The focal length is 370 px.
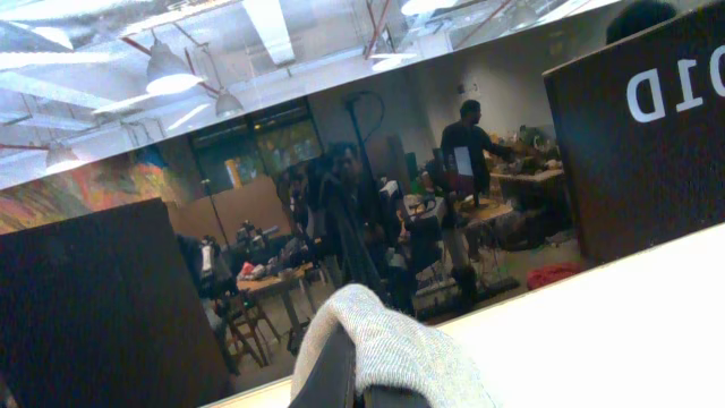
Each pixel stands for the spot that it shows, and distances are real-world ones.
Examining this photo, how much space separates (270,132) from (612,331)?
0.679m

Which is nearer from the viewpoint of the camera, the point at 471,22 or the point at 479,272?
the point at 471,22

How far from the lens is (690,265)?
0.618m

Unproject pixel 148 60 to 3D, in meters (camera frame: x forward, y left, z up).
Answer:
(0.579, 0.341, 0.229)

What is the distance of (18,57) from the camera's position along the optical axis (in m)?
0.555

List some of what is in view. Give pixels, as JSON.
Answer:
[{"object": "cloth", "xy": [398, 347]}]

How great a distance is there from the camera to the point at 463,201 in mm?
672

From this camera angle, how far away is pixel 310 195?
2.147 ft

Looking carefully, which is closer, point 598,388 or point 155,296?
point 598,388

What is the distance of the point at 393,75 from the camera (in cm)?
63.5

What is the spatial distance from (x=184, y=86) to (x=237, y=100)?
87 mm

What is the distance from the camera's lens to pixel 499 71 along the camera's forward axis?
2.104 ft

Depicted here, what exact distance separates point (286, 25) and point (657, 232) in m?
0.735

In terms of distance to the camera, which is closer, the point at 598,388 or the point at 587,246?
the point at 598,388

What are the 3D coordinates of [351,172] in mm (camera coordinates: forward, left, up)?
(655, 21, 57)

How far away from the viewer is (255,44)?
23.55 inches

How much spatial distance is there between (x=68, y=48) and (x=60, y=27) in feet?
0.097

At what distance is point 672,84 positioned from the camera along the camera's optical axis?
600mm
